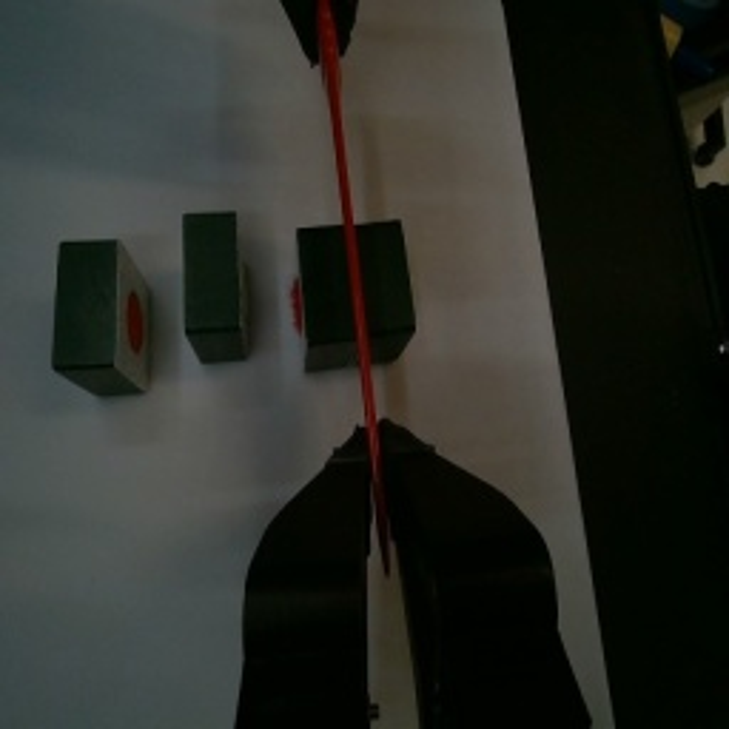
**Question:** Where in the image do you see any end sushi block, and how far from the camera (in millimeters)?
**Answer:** column 326, row 286, 152 mm

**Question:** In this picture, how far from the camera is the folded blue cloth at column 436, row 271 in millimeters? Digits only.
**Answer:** Not in view.

